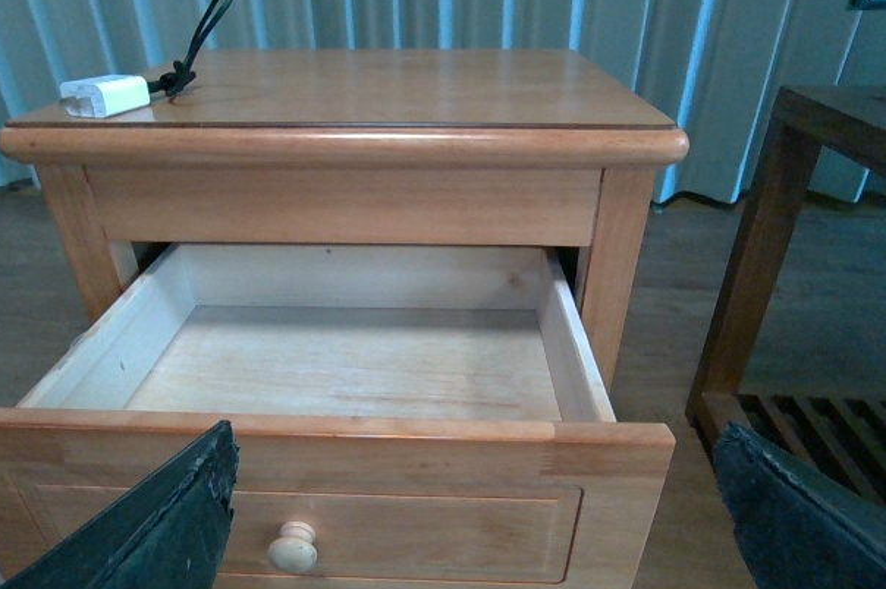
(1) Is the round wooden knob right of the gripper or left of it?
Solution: To grasp the round wooden knob, the jaws have to slide left.
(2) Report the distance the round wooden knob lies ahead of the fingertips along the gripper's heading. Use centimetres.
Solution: Measured along the approach axis, the fingertips are short of the round wooden knob by 11.4cm.
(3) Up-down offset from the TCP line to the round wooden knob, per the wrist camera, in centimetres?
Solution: The gripper's vertical error to the round wooden knob, expressed in its own frame, is 18.4cm down.
